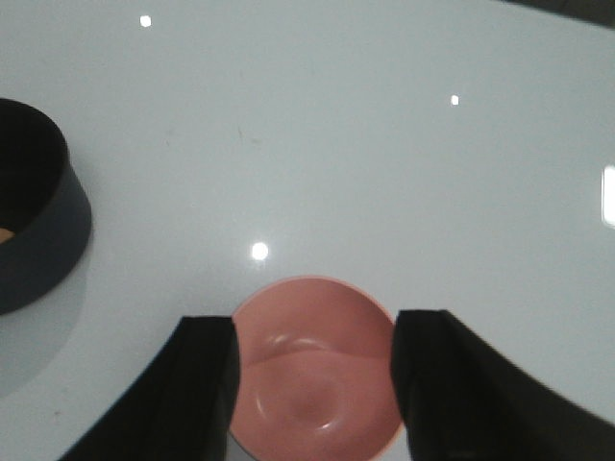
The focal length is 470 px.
Estimate how far from the lens the spot at column 447, row 234 is. Answer in a sentence.
Answer:
Seen from the camera, the spot at column 447, row 234 lies at a depth of 0.455 metres.
For this image, determine the depth of the spot at column 268, row 145. Answer in a sentence.
Answer:
From the viewpoint of this photo, the spot at column 268, row 145 is 0.508 metres away.
For this image, determine the depth of the spot at column 126, row 351. Answer in a sentence.
Answer:
The estimated depth of the spot at column 126, row 351 from the camera is 0.372 metres.
What distance is the spot at column 218, row 357 from the camera at? Answer in a sentence.
Answer:
The spot at column 218, row 357 sits 0.095 metres from the camera.
distance from camera to the spot at column 200, row 163? Answer in a sentence.
Answer:
The estimated depth of the spot at column 200, row 163 from the camera is 0.487 metres.
The spot at column 447, row 278 — depth? Answer in a sentence.
Answer:
The estimated depth of the spot at column 447, row 278 from the camera is 0.428 metres.
